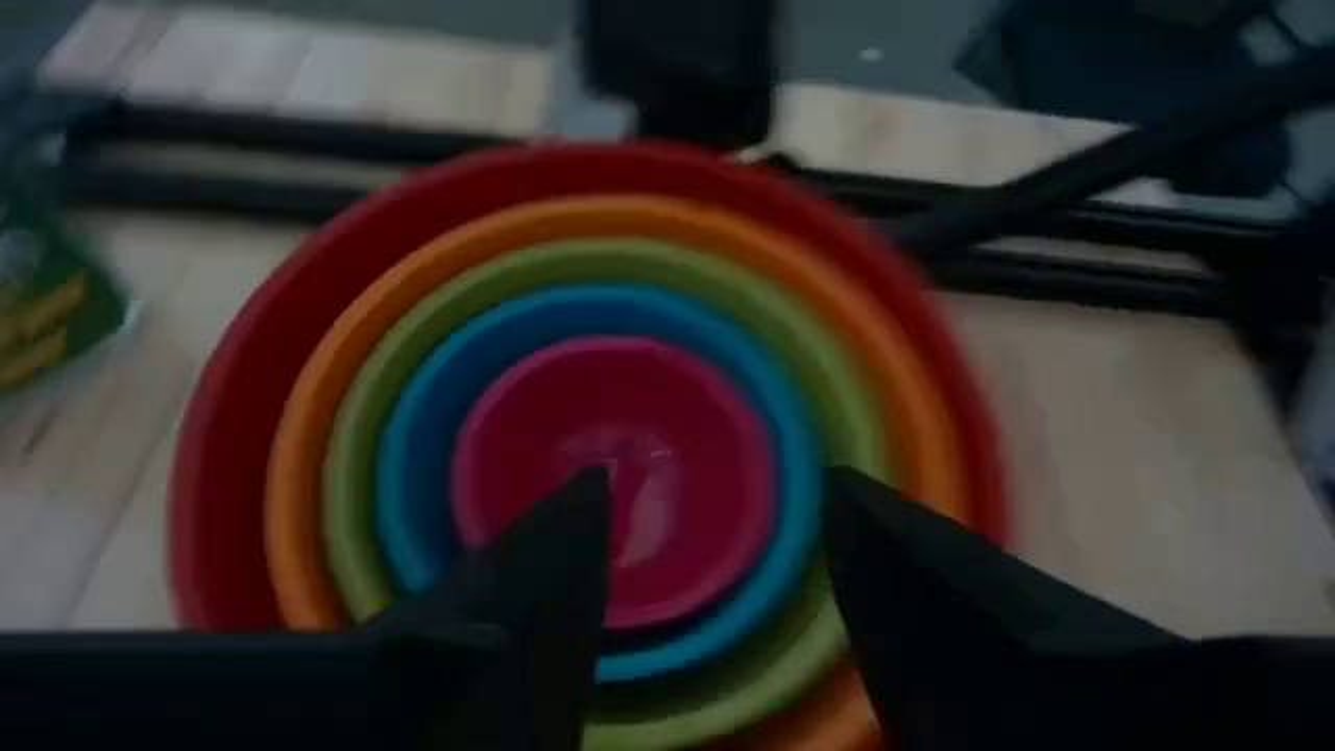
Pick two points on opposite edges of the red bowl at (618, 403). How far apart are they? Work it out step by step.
Physical span: about 10.6 cm
Edge pixels: (482, 394), (759, 552)
Span in the image = sqrt((759 - 482)^2 + (552 - 394)^2) = 319 px
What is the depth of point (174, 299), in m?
0.328
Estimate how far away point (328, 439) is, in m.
0.212
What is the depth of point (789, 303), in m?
0.252
